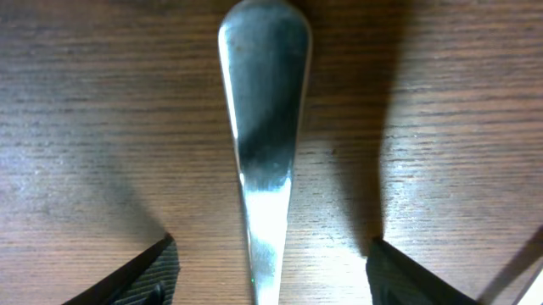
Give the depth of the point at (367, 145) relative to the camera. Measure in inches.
2.8 inches
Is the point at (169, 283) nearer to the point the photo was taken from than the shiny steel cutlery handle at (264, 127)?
no
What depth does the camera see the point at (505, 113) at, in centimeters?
6.6 centimeters
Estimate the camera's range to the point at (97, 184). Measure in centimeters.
8.1 centimeters
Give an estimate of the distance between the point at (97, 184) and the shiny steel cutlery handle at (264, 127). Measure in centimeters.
5.4 centimeters
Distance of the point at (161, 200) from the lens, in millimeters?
84 millimeters
